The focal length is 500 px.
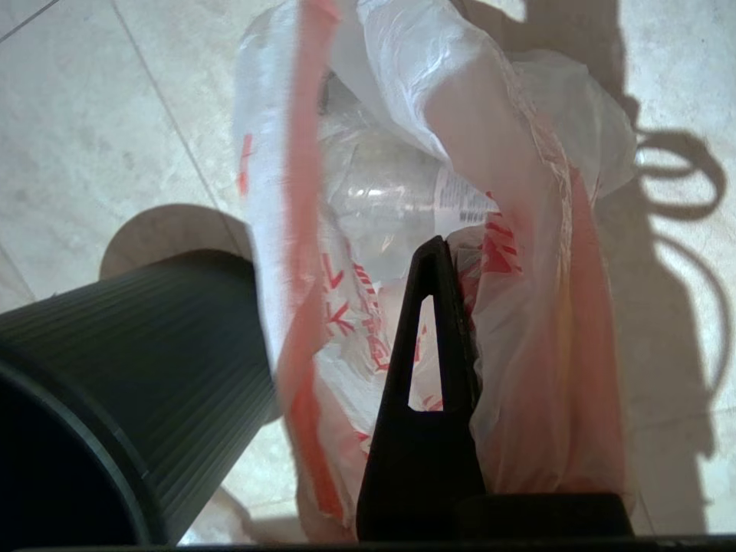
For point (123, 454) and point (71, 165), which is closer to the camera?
point (123, 454)

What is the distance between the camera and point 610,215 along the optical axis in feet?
1.373

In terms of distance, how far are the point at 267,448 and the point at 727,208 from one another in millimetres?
561

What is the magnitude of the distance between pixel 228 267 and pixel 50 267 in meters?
0.275

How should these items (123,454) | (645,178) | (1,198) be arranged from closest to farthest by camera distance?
(123,454) → (645,178) → (1,198)

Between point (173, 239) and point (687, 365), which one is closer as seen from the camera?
point (687, 365)

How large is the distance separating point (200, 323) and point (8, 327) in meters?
0.135

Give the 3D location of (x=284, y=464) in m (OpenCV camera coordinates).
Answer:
(-0.104, 0.237, 0.634)

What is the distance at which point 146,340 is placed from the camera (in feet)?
1.258

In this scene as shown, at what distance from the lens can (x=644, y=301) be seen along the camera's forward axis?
0.432m

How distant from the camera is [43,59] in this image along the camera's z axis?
1.771 feet

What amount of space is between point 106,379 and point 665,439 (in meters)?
0.493

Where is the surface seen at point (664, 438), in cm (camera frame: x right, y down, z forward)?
(29.7, 16.3, 46.8)

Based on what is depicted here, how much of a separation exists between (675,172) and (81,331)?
1.544ft

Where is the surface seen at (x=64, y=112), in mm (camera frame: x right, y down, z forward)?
(-320, -174, 558)

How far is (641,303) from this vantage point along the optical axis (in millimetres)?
434

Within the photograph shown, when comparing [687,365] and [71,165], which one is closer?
[687,365]

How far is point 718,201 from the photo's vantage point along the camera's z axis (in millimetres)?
388

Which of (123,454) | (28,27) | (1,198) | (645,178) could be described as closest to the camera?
(123,454)

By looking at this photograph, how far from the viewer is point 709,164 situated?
15.01 inches

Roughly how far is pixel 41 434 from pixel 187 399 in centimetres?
22.0

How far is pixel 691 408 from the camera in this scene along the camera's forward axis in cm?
45.0

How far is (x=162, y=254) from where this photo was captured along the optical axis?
0.597m
